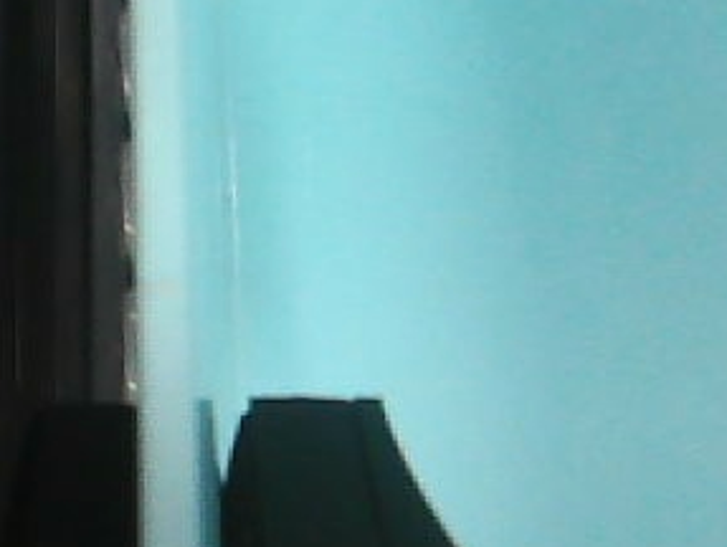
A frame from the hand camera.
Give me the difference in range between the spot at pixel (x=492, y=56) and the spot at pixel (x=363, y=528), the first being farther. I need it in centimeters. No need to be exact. 11 cm
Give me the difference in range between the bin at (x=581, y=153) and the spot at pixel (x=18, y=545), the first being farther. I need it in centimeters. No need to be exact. 12 cm
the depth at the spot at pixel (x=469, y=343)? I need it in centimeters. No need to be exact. 20 cm
